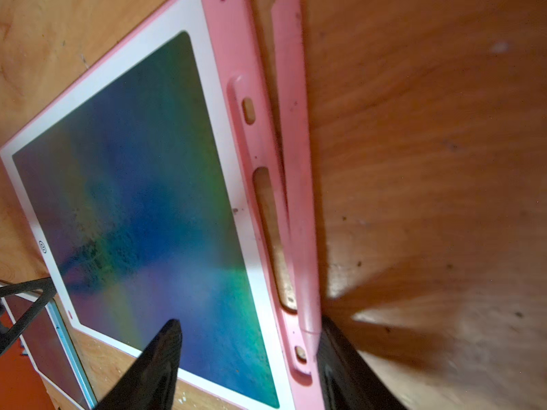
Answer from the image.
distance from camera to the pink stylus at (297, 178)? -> Roughly 0.082 m from the viewpoint.
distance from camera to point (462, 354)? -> Roughly 0.079 m from the viewpoint.
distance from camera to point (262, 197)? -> Roughly 0.093 m from the viewpoint.
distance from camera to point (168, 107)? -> Roughly 0.098 m from the viewpoint.
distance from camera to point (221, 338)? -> Roughly 0.130 m from the viewpoint.
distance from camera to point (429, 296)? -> Roughly 0.078 m from the viewpoint.
